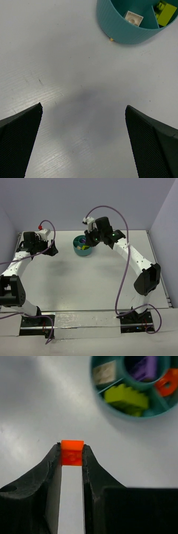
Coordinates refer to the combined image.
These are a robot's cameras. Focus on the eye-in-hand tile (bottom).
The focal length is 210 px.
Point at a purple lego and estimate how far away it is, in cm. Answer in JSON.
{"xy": [145, 366], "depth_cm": 28.7}
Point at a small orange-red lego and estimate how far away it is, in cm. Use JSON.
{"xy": [71, 451], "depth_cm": 13.7}
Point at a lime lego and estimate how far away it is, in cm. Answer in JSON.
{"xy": [127, 398], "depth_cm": 28.2}
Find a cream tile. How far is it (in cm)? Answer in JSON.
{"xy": [103, 372], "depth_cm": 32.8}
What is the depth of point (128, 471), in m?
0.379
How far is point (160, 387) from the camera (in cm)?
34.6
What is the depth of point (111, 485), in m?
0.078
